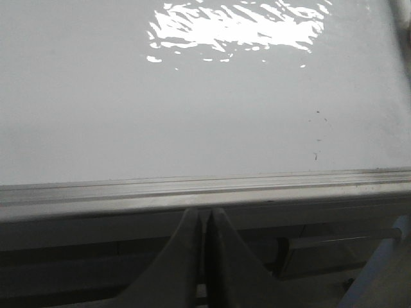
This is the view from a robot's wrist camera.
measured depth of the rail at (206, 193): 0.198m
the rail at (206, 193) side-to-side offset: Right 0.002m
